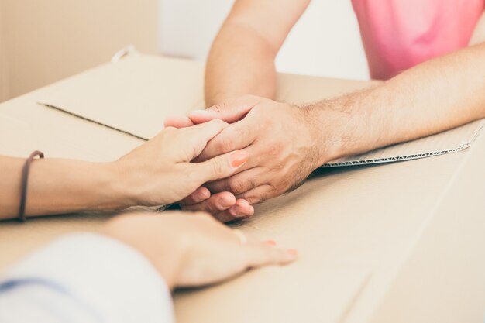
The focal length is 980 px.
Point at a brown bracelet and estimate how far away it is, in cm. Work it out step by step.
Location: (25, 183)
Opposite edges: (19, 220), (34, 151)
Size in the image = √((34 − 19)² + (220 − 151)²) = 71 px
Real size ≈ 6.3 cm
Distance from the camera = focal length × real size / size in the image = 980 × 6.3 / 71 = 87.0 cm
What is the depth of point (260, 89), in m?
1.168
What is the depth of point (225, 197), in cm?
91.8
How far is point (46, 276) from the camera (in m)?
0.642
